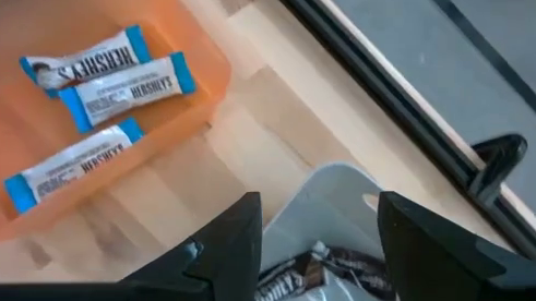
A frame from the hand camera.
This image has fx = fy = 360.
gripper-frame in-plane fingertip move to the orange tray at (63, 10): 17.5 centimetres to the left, 6.1 centimetres up.
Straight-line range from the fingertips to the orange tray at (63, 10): 25.1 centimetres.
